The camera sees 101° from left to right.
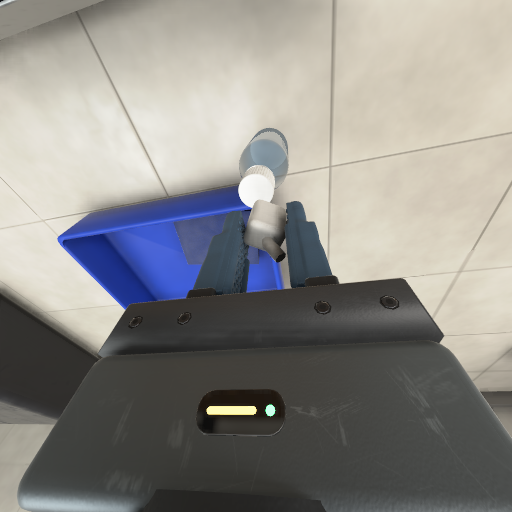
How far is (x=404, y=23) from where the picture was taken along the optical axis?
9.63 inches

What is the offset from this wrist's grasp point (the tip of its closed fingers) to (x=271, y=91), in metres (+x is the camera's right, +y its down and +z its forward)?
(0.014, -0.206, 0.139)

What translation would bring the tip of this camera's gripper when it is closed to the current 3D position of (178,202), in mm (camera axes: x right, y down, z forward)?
(-145, -71, 216)

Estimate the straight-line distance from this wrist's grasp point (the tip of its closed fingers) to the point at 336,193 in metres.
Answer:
0.284

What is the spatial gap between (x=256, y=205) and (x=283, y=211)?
2.1 cm

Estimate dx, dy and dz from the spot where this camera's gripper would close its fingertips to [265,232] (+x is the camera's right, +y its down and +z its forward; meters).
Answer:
(-0.002, 0.009, -0.022)

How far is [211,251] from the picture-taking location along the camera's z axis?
4.39 inches

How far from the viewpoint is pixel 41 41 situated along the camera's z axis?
0.882 ft

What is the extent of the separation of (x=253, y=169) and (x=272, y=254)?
0.103m

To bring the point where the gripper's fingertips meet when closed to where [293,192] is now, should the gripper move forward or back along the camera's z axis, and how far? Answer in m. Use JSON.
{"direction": "forward", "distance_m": 0.232}

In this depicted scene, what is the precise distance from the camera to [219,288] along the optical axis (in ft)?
0.292

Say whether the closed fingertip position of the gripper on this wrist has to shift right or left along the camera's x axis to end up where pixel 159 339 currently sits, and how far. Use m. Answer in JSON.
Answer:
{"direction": "left", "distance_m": 0.037}

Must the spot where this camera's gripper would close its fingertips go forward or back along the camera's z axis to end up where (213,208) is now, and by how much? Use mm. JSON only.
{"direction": "forward", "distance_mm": 167}

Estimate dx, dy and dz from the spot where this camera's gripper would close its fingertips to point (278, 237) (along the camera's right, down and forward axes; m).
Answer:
(0.007, 0.012, -0.021)

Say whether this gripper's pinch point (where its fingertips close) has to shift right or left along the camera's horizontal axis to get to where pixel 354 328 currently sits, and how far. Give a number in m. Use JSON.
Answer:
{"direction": "right", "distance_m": 0.018}

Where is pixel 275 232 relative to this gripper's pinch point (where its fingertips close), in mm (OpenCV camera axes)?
(5, 9, -22)

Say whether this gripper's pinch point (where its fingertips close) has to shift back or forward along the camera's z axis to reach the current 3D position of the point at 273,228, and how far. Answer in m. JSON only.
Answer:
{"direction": "back", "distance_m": 0.022}

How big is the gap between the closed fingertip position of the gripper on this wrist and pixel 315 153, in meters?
0.253

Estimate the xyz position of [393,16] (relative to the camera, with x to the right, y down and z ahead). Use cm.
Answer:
(16.0, -27.8, 24.2)

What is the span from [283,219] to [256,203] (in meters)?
0.024
